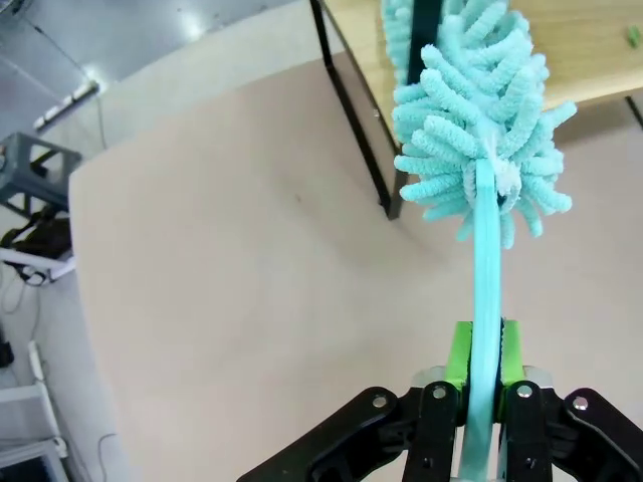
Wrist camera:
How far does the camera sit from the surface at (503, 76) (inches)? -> 5.6 in
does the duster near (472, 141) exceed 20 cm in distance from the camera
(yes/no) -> No
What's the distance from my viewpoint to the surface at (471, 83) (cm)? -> 14.8 cm
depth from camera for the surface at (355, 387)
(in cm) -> 34.3 cm
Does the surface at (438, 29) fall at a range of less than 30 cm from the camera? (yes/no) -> Yes
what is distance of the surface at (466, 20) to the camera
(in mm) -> 154 mm
